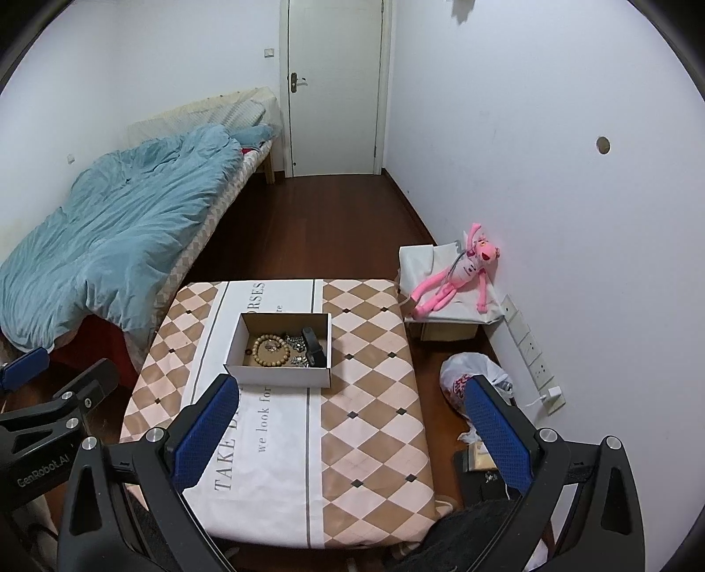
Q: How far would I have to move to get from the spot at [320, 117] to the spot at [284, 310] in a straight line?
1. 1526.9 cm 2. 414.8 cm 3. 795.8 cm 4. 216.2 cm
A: 4
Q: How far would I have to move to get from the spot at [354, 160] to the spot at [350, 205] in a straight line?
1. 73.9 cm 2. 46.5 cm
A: 1
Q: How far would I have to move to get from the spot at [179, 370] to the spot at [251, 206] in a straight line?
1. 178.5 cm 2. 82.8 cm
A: 1
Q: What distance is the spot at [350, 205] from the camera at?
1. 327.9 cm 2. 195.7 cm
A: 2
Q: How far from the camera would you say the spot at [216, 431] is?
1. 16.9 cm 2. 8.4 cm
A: 2
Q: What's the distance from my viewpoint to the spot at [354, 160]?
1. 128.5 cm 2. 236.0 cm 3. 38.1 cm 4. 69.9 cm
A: 2
